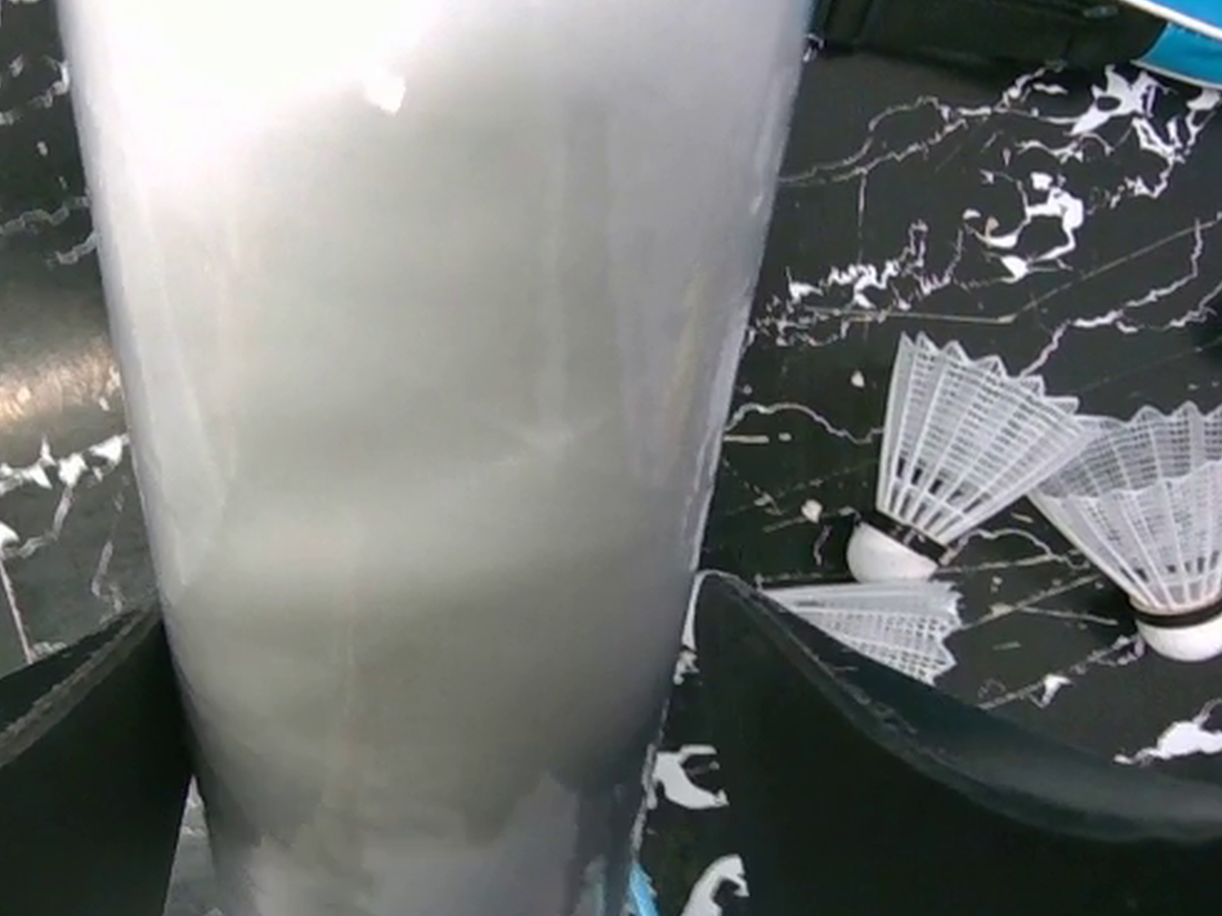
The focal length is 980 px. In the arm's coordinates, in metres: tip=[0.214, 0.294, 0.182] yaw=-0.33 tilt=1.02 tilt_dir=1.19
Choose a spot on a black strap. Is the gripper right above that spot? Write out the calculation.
Black strap: pixel (867, 11)
Where the gripper would land: (458, 603)
Offset right in the image: about 0.158 m
Offset up in the image: about 0.212 m
Image right, in the arm's axes = (cos(yaw), sin(yaw)) = (cos(-0.33), sin(-0.33)) = (0.946, -0.324)
Image up, in the arm's axes = (-sin(yaw), cos(yaw)) = (0.324, 0.946)
Move = offset right * image right + offset up * image up = 0.158 * (0.946, -0.324) + 0.212 * (0.324, 0.946) = (0.218, 0.149) m
Target = tip + move = (0.214, 0.294) + (0.218, 0.149) = (0.432, 0.443) m
Distance to move = sqrt(0.218^2 + 0.149^2) = 0.264 m
Lined up (within 0.02 m)? 0.264 >= 0.02, so no
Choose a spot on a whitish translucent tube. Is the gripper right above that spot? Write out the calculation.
Whitish translucent tube: pixel (436, 130)
Where the gripper would land: (458, 603)
Offset right in the image: about -0.007 m
Offset up in the image: about 0.027 m
Image right, in the arm's axes = (cos(yaw), sin(yaw)) = (cos(-0.33), sin(-0.33)) = (0.946, -0.324)
Image up, in the arm's axes = (-sin(yaw), cos(yaw)) = (0.324, 0.946)
Move = offset right * image right + offset up * image up = -0.007 * (0.946, -0.324) + 0.027 * (0.324, 0.946) = (0.002, 0.028) m
Target = tip + move = (0.214, 0.294) + (0.002, 0.028) = (0.216, 0.322) m
Distance to move = sqrt(0.002^2 + 0.028^2) = 0.028 m
Lined up (within 0.02 m)? 0.028 >= 0.02, so no
